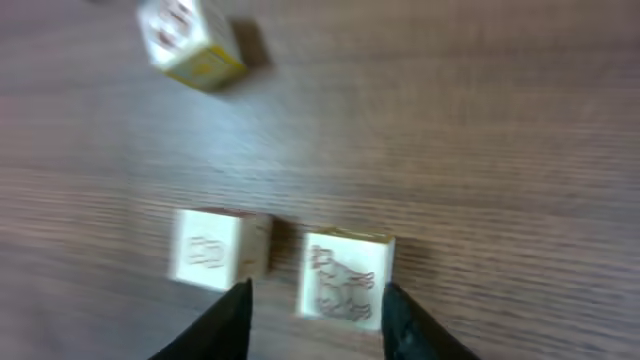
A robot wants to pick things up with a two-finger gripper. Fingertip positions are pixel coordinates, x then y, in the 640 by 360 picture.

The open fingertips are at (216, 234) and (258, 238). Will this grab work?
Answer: No

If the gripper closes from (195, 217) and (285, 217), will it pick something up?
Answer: Yes

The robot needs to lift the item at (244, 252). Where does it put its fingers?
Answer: [[231, 295], [241, 188]]

